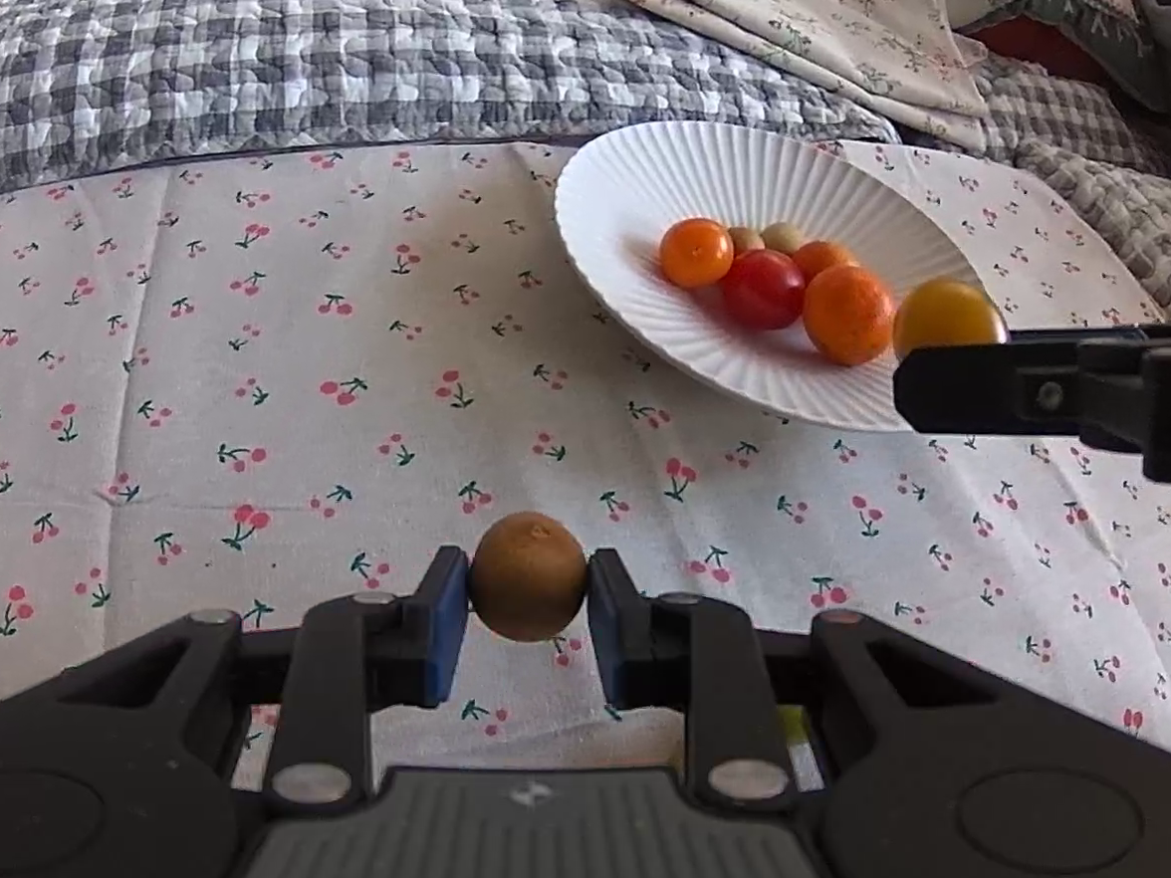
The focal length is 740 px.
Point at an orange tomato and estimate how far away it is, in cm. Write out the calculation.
Position in the image: (696, 249)
Edge pixels: (659, 253), (733, 253)
Size in the image = 733 - 659 = 74 px
True size ≈ 3.2 cm
Depth = focal length * true size / size in the image = 740 * 3.2 / 74 = 32.0 cm
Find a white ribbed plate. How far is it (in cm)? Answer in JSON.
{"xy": [635, 181], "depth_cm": 35.1}
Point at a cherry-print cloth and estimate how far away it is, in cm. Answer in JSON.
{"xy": [88, 410], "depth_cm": 25.2}
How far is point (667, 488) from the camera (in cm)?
26.5
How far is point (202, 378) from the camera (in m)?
0.273
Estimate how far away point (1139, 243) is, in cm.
40.5
